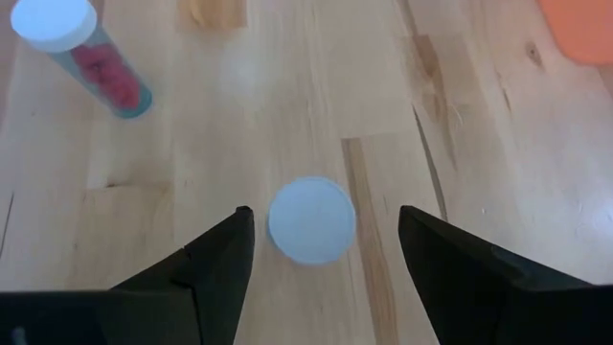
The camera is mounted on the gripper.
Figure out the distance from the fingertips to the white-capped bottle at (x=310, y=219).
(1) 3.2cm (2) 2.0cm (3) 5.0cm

2

